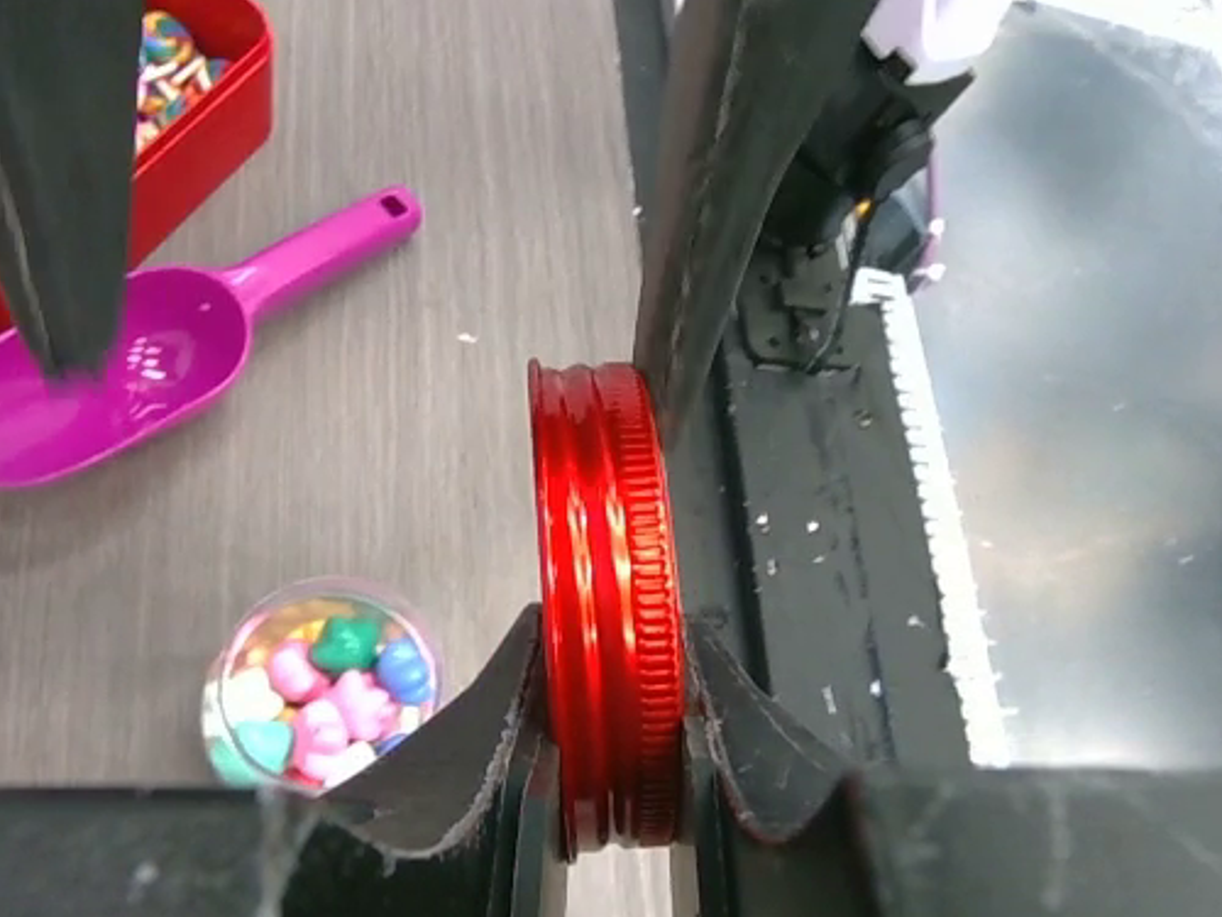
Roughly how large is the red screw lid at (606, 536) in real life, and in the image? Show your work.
True span ≈ 5.8 cm
Edges: (596, 369), (625, 842)
Span in the image = √((625 − 596)² + (842 − 369)²) = 474 px
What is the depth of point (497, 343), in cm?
47.2
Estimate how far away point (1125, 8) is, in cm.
78.5
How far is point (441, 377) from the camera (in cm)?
45.5
